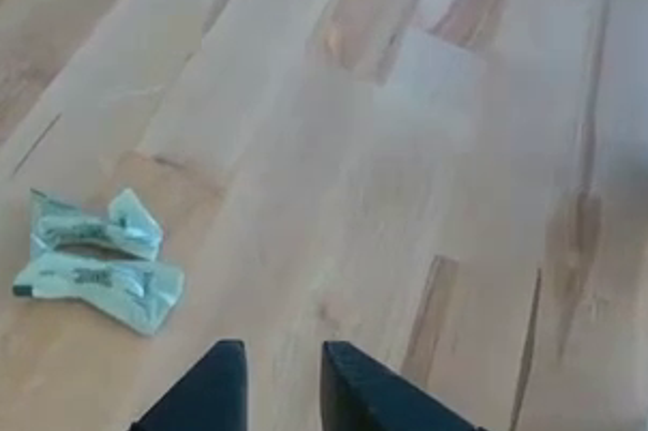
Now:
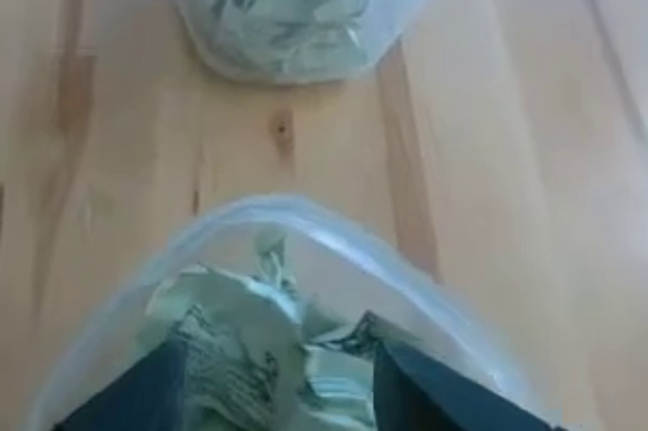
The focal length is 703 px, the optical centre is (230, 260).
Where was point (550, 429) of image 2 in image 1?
on the gripper
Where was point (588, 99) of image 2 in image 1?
out of view
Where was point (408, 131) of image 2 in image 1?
out of view
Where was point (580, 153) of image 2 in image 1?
out of view
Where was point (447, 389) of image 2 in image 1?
on the gripper
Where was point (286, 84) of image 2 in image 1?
out of view
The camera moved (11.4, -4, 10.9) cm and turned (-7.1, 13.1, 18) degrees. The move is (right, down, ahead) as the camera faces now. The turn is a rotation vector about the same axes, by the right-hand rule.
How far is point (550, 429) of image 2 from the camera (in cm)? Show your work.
Match in image 1: it moves with the camera, so can't triangulate
Estimated depth: about 7.8 cm
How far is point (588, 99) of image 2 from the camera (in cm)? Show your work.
Match in image 1: out of view, so can't triangulate
Estimated depth: about 26.2 cm
